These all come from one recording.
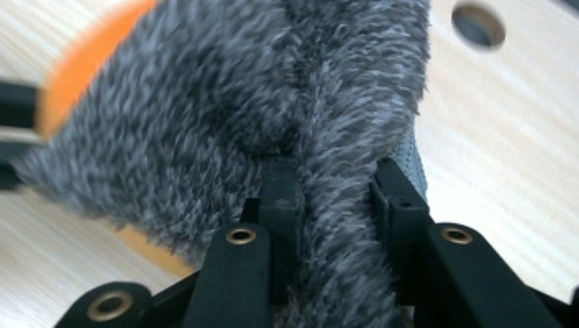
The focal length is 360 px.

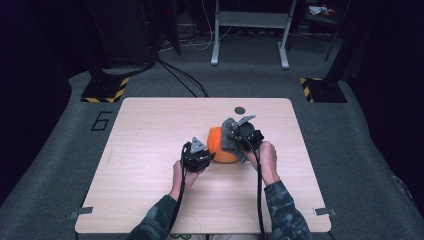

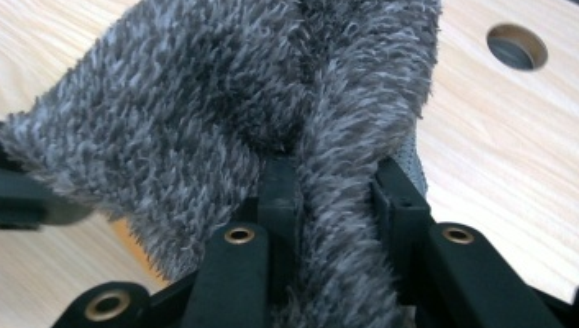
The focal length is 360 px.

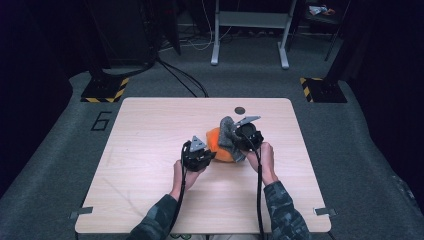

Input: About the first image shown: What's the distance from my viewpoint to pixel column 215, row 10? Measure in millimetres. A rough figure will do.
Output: Approx. 87 millimeters
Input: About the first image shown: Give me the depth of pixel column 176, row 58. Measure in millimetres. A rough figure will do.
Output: Approx. 87 millimeters
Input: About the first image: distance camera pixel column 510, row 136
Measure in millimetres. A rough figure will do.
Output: Approx. 261 millimeters
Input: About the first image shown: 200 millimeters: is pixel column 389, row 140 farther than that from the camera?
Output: Nope
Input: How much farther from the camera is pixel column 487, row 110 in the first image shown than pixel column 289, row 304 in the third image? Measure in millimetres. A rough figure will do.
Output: 183 millimeters
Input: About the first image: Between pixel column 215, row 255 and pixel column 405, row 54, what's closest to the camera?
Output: Pixel column 215, row 255
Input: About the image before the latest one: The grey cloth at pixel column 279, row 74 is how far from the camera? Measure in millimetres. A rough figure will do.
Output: Approx. 95 millimeters
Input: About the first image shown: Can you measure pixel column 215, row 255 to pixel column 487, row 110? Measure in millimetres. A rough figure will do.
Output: Approx. 265 millimeters
